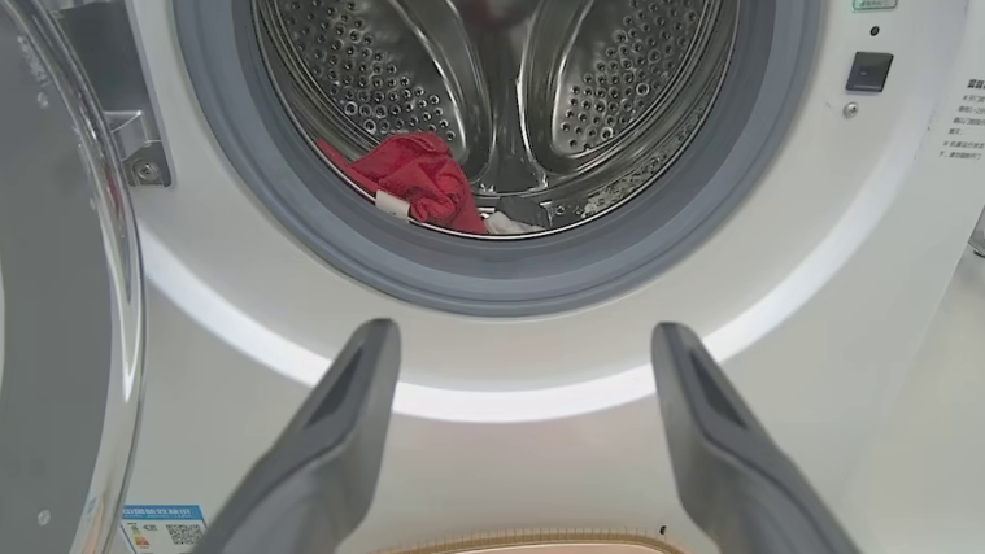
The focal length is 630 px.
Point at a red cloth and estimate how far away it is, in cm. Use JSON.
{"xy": [412, 168], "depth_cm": 44.0}
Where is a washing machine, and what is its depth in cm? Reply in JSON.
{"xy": [775, 12], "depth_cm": 31.7}
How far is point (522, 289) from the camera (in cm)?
39.5
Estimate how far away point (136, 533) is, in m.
0.464
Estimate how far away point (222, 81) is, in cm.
31.6
